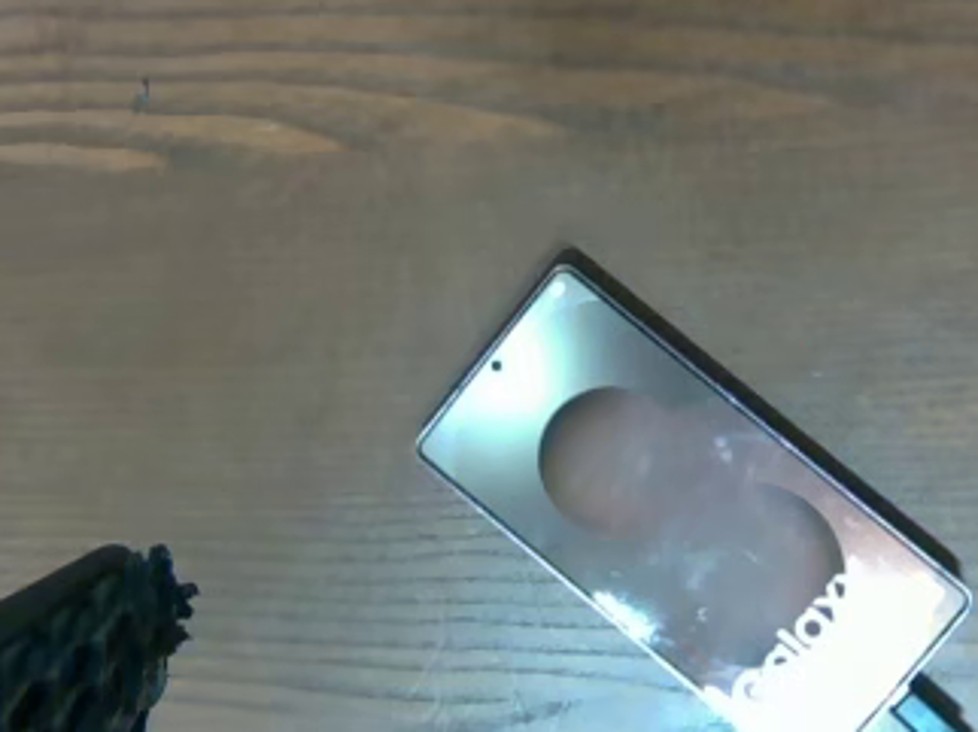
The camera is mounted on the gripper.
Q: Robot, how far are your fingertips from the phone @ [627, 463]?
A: 21.0 cm from the fingertips.
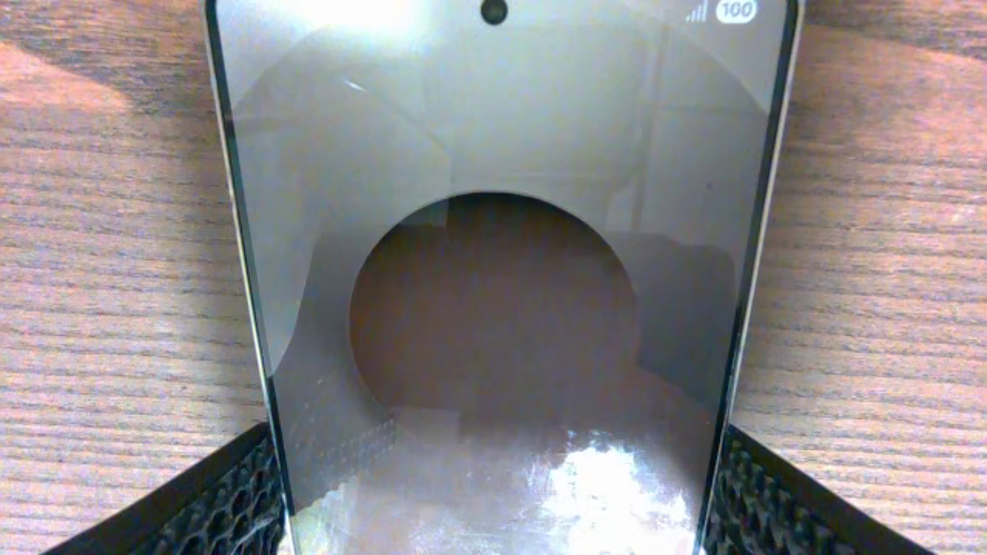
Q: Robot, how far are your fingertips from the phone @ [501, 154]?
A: 5.6 cm from the fingertips.
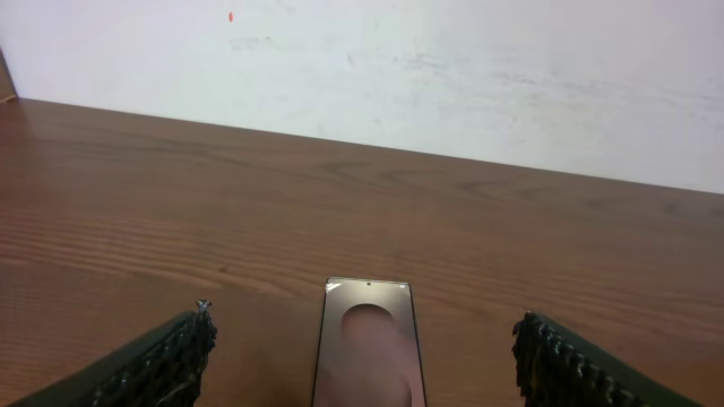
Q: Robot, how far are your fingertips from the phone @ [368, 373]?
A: 19.1 cm from the fingertips.
